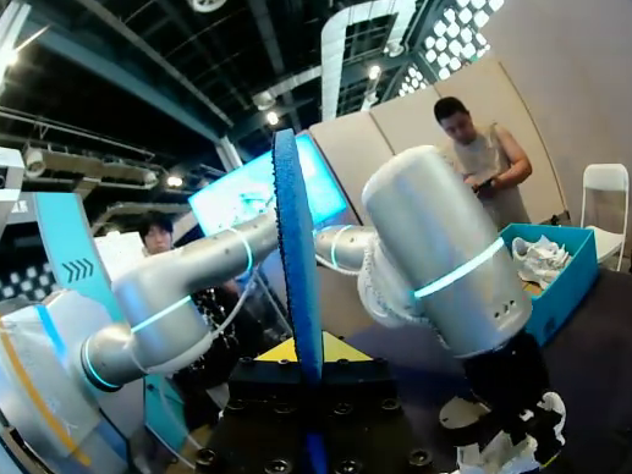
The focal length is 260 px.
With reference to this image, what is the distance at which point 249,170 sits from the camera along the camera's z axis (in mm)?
1824

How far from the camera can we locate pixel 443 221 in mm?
171

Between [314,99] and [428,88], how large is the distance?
405.8 centimetres

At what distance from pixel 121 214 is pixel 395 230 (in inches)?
250.51

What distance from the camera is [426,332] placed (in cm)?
71.2

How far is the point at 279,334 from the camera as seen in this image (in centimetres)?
224.1

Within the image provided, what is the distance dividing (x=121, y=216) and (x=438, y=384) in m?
6.399

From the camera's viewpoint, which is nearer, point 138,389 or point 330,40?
point 138,389

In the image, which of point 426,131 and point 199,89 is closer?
point 426,131

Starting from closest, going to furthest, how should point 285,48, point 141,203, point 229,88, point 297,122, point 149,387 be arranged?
point 149,387 → point 285,48 → point 229,88 → point 141,203 → point 297,122

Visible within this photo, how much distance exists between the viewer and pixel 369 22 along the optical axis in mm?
3576

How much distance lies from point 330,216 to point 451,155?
0.983 meters

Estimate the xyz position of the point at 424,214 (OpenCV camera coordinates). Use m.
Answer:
(0.080, -0.017, 0.177)

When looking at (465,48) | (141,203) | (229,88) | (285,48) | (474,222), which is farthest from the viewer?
(141,203)

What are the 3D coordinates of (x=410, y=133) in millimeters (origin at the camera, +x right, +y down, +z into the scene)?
(882, -969, 2165)

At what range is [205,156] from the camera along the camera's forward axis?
5406 millimetres

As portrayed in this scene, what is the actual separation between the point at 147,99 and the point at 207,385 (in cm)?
394.1

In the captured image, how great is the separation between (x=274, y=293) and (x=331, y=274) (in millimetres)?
565

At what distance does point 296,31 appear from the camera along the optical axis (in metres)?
3.465

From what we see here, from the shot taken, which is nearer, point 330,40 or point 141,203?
point 330,40

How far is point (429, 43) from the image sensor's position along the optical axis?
3.805m

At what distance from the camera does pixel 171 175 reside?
5.201 meters

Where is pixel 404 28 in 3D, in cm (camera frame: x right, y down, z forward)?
(178.0, -421.5, 370.2)
